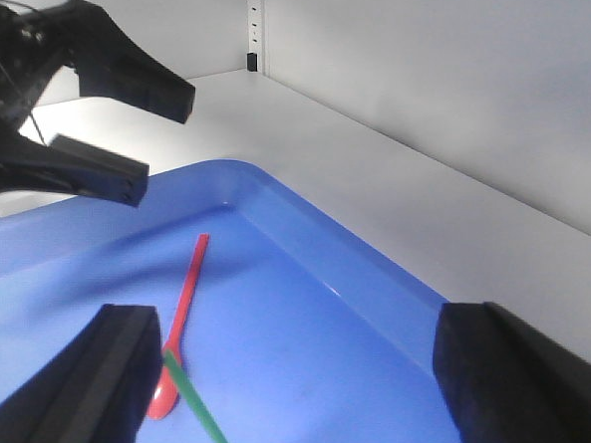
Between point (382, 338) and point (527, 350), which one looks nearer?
point (527, 350)

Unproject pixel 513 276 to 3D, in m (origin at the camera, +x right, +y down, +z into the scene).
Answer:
(0.160, 0.040, 0.365)

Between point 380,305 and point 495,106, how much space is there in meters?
0.264

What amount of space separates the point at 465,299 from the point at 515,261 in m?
0.071

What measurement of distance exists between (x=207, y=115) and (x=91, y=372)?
510 millimetres

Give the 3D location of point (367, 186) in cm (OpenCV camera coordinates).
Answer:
(6.9, -3.4, 47.4)

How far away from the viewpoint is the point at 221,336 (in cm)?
28.6

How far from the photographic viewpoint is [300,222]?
1.104ft

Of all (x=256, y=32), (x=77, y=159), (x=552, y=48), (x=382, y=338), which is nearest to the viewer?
(x=77, y=159)

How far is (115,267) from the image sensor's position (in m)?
0.332

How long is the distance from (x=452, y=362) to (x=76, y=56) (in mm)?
246

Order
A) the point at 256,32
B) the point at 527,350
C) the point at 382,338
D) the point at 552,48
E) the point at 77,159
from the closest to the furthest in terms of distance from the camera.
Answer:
the point at 527,350, the point at 77,159, the point at 382,338, the point at 552,48, the point at 256,32

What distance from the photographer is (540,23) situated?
1.273ft

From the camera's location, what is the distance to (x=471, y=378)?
0.091 m

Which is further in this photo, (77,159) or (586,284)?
(586,284)

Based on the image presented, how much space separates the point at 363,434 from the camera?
245 millimetres

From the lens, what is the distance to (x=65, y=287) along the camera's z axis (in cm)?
31.7

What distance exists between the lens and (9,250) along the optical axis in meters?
0.312

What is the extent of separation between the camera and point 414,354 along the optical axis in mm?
282

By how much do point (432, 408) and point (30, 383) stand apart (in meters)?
0.220

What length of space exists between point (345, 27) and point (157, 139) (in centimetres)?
24.8

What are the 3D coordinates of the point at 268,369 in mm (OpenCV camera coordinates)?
(-15, 81, 272)

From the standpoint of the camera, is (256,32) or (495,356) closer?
(495,356)
